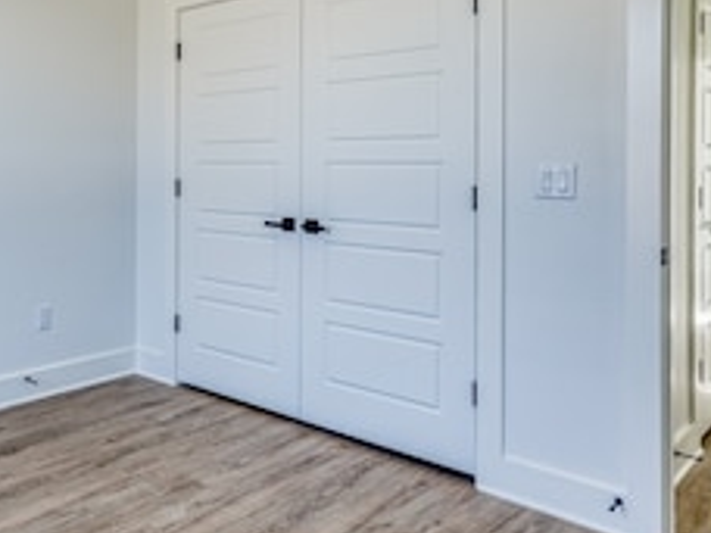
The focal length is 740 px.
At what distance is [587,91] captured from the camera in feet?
9.58

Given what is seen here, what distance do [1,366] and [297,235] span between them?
1626 mm

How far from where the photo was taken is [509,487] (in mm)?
3199

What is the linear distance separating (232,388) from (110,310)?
820mm

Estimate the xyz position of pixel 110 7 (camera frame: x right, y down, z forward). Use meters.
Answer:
(-1.38, -1.47, 3.88)

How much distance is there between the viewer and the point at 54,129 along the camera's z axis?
3.61 meters

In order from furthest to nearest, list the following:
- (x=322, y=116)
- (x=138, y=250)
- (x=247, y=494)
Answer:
(x=138, y=250) → (x=322, y=116) → (x=247, y=494)

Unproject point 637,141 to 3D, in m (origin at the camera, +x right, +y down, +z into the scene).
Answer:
(0.85, -0.43, 2.83)

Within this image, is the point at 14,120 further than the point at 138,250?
No

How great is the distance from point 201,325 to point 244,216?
680 millimetres

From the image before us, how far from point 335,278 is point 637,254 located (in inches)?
48.5

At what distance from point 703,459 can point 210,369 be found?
2.20 m

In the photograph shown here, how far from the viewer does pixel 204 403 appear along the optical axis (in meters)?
3.92

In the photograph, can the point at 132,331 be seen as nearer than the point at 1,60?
No

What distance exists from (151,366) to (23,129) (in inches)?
62.6

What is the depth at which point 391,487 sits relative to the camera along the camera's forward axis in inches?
126

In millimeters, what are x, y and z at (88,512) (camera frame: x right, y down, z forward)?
(-974, 894, 2609)

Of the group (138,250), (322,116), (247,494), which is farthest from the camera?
(138,250)

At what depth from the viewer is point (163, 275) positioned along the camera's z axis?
4146 mm

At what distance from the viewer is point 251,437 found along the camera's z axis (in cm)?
352

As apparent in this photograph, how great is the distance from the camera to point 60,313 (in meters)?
3.76

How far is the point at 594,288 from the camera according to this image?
2.98m

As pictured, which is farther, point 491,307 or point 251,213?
point 251,213
